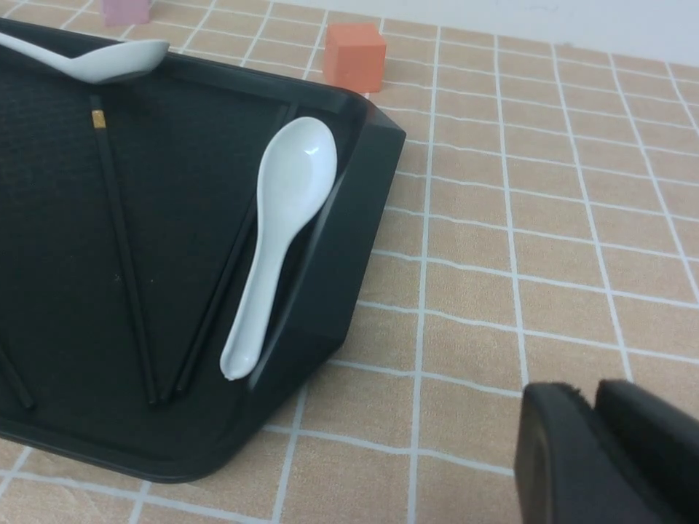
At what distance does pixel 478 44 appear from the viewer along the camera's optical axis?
22.95 inches

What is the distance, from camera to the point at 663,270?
1.257 feet

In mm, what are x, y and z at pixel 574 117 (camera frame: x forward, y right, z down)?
(505, 166, -107)

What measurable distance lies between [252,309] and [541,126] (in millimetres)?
292

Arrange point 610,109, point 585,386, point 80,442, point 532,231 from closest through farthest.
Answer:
1. point 80,442
2. point 585,386
3. point 532,231
4. point 610,109

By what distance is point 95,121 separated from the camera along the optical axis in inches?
15.94

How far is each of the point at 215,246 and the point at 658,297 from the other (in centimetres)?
23.7

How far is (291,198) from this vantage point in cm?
34.7

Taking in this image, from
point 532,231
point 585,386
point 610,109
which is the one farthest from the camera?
point 610,109

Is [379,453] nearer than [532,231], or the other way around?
[379,453]

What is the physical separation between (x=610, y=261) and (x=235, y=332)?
0.22 m

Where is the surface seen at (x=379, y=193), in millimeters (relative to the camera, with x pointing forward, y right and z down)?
(354, 16, -37)

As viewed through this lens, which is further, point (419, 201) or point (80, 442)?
point (419, 201)

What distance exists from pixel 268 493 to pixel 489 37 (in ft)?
1.56

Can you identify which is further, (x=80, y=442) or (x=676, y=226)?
(x=676, y=226)

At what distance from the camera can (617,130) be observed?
497 mm

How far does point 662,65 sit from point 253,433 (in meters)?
0.51

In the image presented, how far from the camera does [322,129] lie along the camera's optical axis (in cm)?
36.7

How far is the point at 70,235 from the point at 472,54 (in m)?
0.38

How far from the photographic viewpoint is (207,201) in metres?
0.37

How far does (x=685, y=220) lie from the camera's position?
1.386 ft

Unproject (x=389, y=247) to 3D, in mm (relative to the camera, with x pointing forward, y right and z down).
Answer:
(368, 22, -8)

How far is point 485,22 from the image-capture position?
1.950ft
